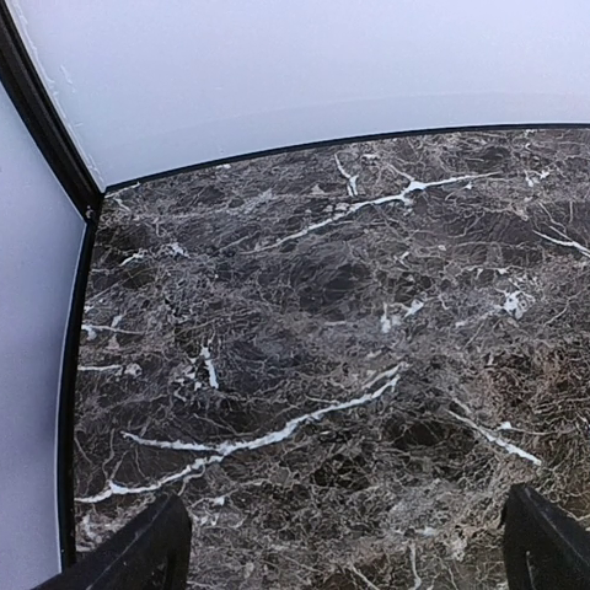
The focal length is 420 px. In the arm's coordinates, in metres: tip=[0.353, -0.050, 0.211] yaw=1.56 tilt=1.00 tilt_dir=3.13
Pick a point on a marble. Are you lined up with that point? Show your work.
Marble: pixel (346, 341)
Where the gripper would land, going straight down: (347, 534)
Offset right in the image ≈ 0.001 m
Offset up in the image ≈ 0.151 m
Image right, in the arm's axes = (cos(yaw), sin(yaw)) = (cos(1.56), sin(1.56)) = (0.011, 1.000)
Image up, in the arm's axes = (-sin(yaw), cos(yaw)) = (-1.000, 0.011)
Move = offset right · image right + offset up · image up = 0.001 · (0.011, 1.000) + 0.151 · (-1.000, 0.011) = (-0.151, 0.003) m
Goal = tip + move = (0.353, -0.050) + (-0.151, 0.003) = (0.202, -0.047) m
Distance to move = √((-0.151)² + 0.003²) = 0.151 m
Lined up (within 0.02 m)? 0.151 ≥ 0.02, so no
